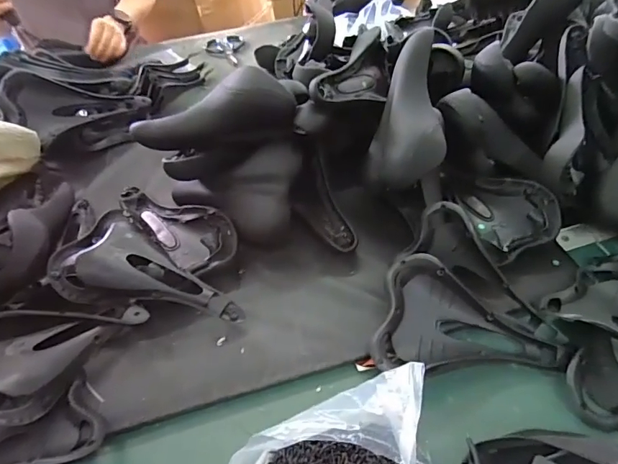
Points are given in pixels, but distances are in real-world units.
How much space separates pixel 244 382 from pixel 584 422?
396 millimetres

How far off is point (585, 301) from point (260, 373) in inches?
16.99

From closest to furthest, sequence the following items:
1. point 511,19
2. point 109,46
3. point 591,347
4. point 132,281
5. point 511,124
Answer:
point 591,347, point 132,281, point 511,124, point 511,19, point 109,46

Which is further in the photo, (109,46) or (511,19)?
(109,46)

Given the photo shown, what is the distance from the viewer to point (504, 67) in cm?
69.6

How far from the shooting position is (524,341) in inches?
21.04

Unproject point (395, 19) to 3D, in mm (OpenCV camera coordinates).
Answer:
(221, -536, 1088)

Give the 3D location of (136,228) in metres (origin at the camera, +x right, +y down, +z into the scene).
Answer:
(-0.250, -0.005, 0.663)

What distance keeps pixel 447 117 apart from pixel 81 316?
58.0cm

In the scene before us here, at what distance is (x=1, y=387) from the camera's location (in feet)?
1.68

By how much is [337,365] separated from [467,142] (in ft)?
1.22

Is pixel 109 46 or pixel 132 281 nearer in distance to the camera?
pixel 132 281

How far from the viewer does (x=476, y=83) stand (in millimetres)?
754

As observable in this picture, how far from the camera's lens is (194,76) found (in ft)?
3.62

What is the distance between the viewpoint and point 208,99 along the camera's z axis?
64.4 centimetres

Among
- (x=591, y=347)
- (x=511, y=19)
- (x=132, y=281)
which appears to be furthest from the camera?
(x=511, y=19)

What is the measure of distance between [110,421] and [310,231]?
35.1cm

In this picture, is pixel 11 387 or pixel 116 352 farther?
pixel 116 352

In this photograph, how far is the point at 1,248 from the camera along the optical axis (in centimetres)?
61.1

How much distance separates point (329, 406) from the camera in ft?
1.53

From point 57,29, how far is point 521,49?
1266 millimetres

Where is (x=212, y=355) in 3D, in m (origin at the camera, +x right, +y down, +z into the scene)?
(-0.121, 0.159, 0.573)

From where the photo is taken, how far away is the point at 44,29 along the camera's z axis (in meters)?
1.32
